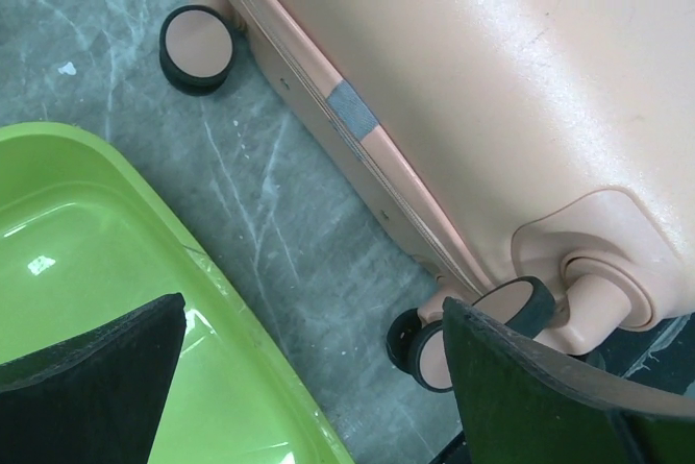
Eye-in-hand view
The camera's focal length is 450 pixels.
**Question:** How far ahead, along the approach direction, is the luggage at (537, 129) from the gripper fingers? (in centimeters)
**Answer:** I'd say 7.1 centimeters.

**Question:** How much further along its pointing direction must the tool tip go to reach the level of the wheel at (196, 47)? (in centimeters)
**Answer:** Close to 23.7 centimeters.

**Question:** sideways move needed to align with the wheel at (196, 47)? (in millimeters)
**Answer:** I'd say 92 millimeters left.

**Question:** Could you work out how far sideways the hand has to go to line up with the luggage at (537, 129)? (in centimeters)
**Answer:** 8.9 centimeters right to line up with the luggage at (537, 129).

